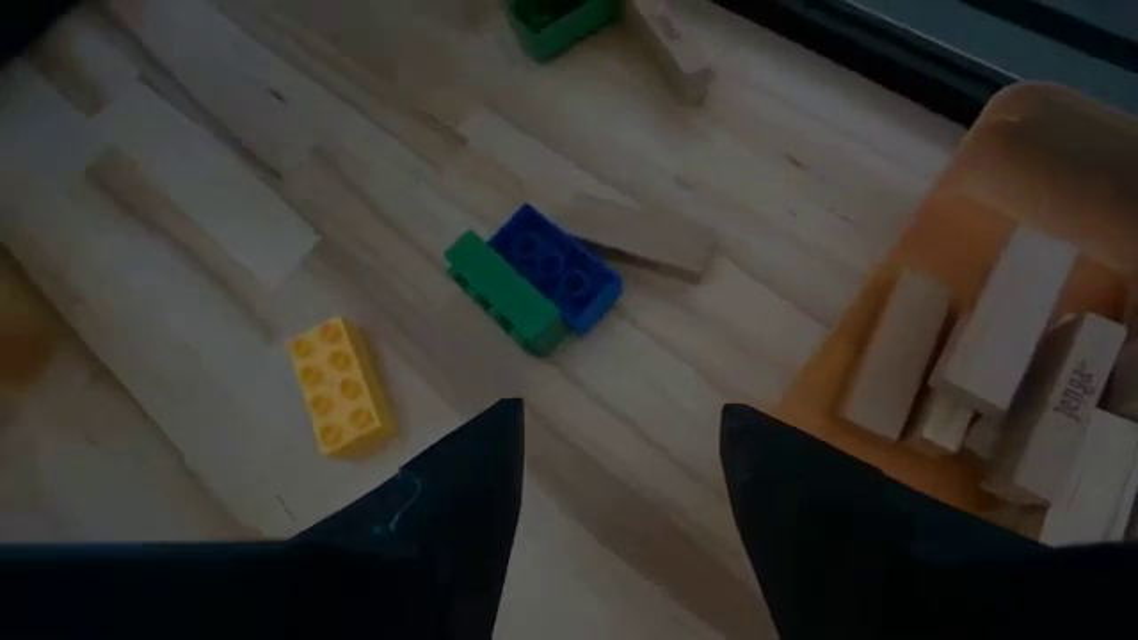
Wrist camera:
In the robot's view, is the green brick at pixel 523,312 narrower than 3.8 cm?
Yes.
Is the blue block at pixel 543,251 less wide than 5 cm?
Yes.
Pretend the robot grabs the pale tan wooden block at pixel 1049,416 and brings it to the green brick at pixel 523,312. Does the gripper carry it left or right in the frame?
Left.
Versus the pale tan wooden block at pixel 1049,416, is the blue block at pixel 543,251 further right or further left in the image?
Left.
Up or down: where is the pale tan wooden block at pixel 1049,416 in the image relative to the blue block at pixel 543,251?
Down.
